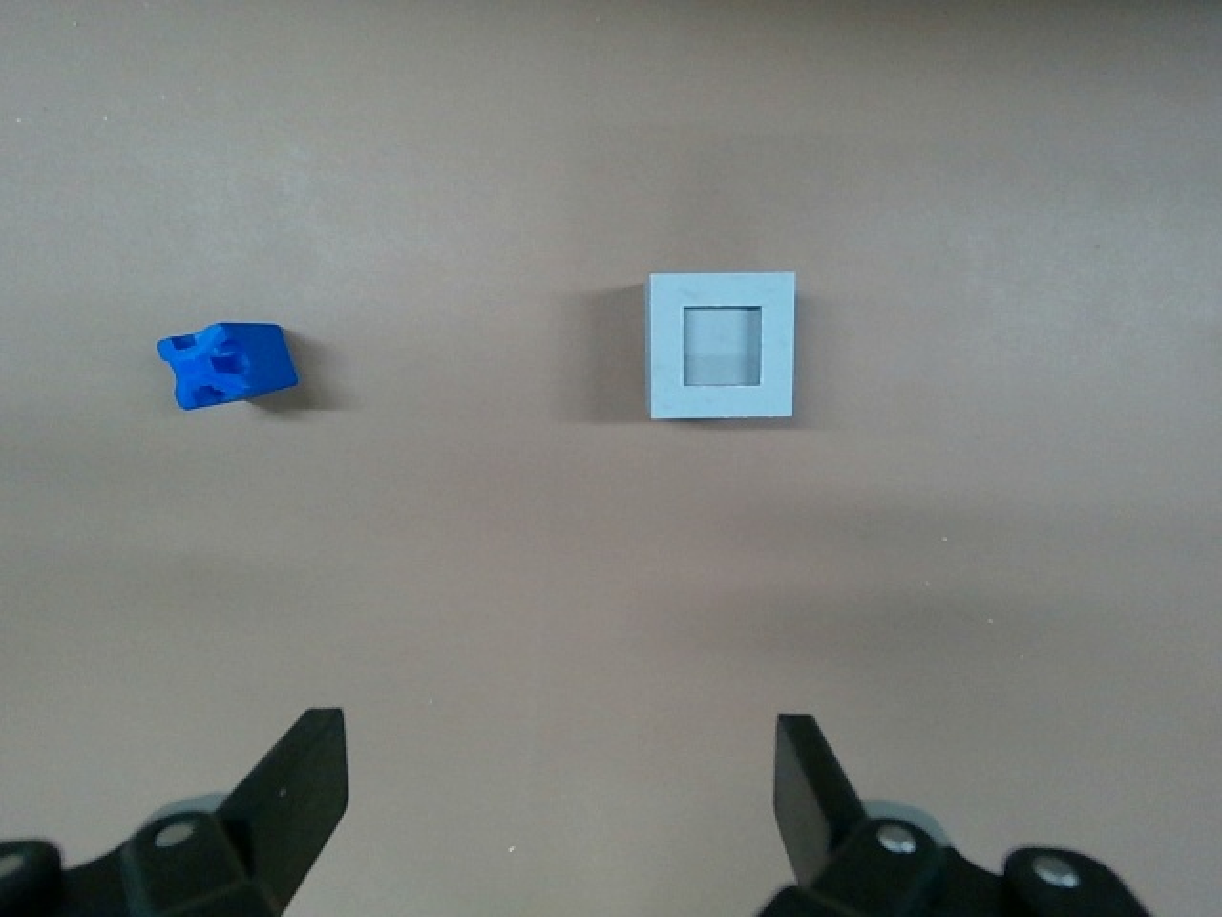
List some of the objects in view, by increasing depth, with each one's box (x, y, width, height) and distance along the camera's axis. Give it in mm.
- blue plastic block: [157, 323, 141, 88]; 456 mm
- blue plastic block: [647, 273, 149, 145]; 476 mm

